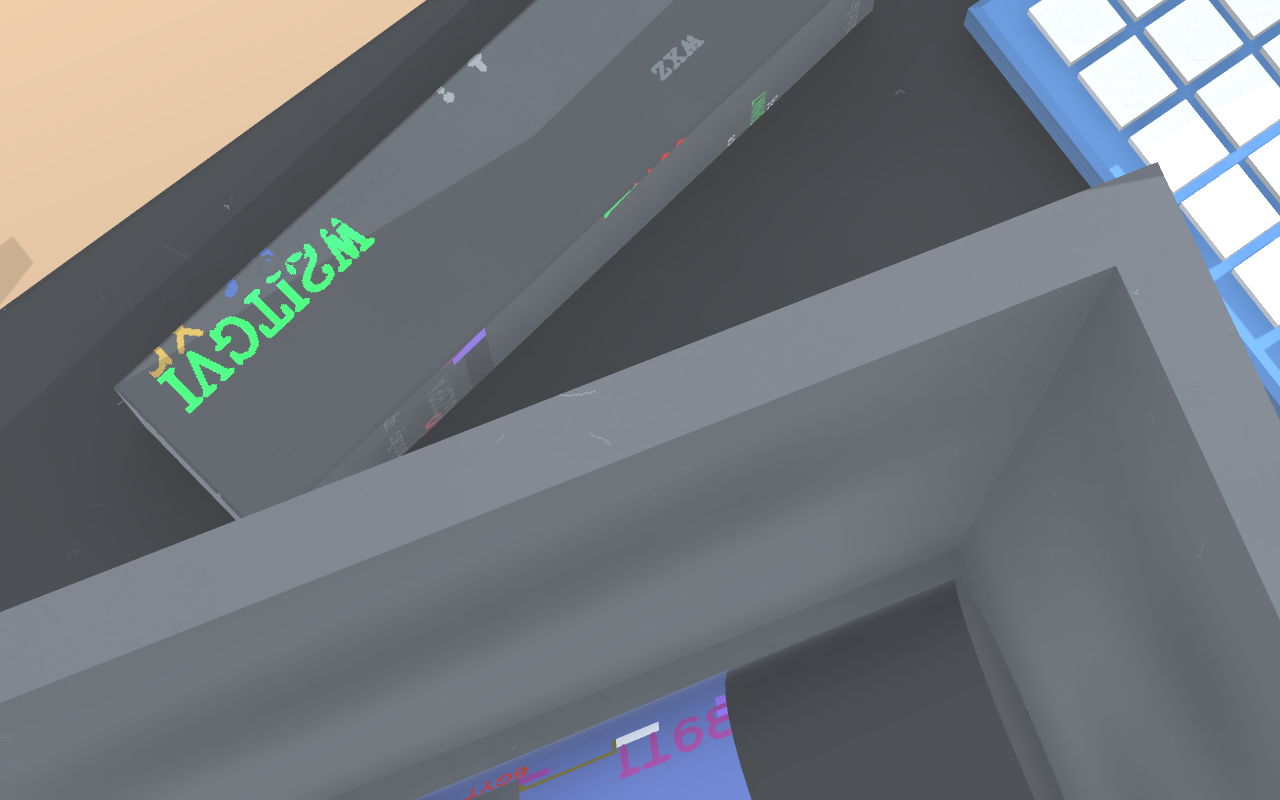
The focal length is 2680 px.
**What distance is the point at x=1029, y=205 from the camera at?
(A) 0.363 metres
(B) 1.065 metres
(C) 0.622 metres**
(C) 0.622 metres

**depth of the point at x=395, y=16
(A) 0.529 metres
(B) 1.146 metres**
(B) 1.146 metres

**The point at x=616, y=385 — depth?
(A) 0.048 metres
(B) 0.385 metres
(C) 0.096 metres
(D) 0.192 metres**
(B) 0.385 metres

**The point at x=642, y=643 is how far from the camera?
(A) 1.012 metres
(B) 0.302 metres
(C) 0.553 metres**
(C) 0.553 metres

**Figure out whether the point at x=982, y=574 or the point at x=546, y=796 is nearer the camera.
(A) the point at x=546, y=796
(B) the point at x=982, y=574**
(A) the point at x=546, y=796

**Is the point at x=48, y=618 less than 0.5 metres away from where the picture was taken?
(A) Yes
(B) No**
(A) Yes

